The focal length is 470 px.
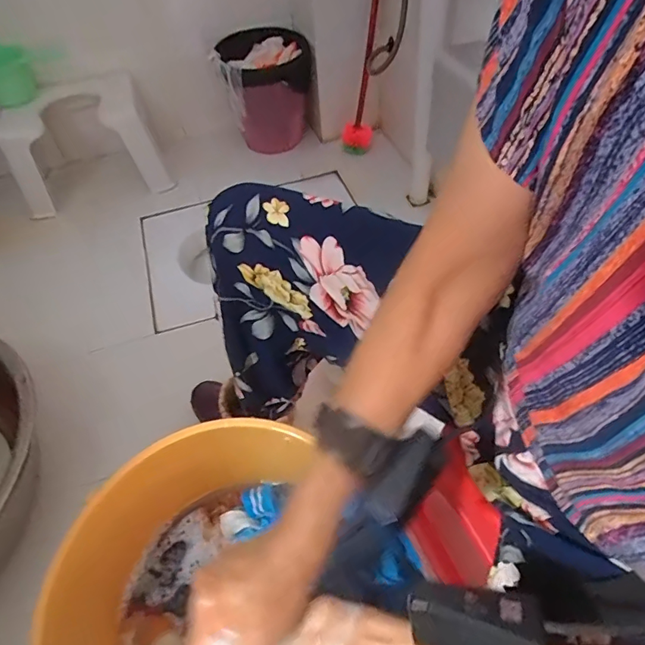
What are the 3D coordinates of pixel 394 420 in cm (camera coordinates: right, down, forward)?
(5.4, 7.4, 35.1)

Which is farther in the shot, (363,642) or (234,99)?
(234,99)

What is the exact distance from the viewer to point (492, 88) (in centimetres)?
26.0

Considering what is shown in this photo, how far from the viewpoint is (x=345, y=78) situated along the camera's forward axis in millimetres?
1416

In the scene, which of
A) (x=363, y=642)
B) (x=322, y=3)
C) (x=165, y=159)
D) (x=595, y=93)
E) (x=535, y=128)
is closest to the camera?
(x=595, y=93)

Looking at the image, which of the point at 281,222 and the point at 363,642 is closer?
the point at 363,642

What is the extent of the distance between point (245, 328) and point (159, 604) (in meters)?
0.324

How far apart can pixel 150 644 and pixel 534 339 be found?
48.5cm

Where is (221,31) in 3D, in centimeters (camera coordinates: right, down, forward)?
(-32.0, -92.4, 148.2)

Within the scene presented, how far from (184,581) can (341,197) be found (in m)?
1.126

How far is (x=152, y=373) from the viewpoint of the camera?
949mm

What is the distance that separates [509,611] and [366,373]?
0.169m

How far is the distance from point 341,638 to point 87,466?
2.199 feet

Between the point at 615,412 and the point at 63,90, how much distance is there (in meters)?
1.532

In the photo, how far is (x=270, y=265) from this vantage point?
1.644 ft

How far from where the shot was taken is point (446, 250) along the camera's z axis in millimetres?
325

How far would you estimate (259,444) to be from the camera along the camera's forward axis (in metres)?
0.564

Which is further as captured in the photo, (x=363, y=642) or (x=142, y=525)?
(x=142, y=525)

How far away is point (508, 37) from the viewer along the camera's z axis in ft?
0.794

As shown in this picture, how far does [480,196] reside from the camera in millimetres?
294

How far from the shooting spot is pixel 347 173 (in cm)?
140.4

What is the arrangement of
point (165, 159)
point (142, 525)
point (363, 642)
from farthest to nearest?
point (165, 159) > point (142, 525) > point (363, 642)

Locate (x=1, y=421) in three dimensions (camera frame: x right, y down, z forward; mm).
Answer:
(-613, 189, 893)
